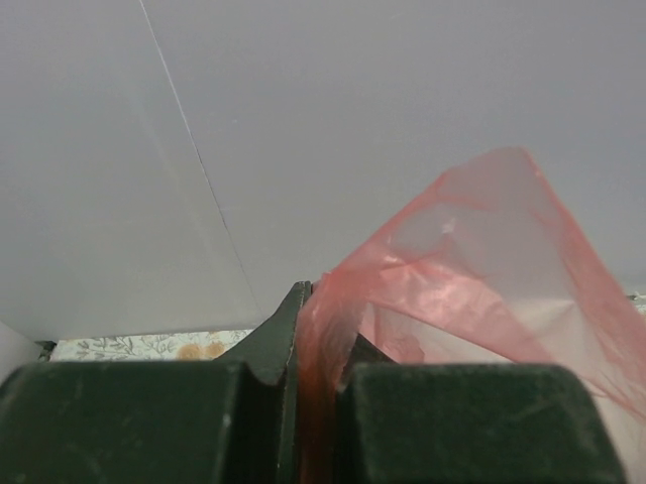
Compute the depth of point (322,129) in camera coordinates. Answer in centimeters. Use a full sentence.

The depth of point (322,129) is 37.2 centimeters.

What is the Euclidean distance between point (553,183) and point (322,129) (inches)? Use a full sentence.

Taking depth into account, point (553,183) and point (322,129) are 10.1 inches apart.

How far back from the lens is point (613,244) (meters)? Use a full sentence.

In camera coordinates, point (613,244) has a depth of 0.487 meters.

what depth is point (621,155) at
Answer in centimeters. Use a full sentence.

Looking through the camera, point (621,155) is about 39.1 centimeters away.

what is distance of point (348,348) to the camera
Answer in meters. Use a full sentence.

Point (348,348) is at a depth of 0.085 meters.

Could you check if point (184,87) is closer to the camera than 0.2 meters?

nope

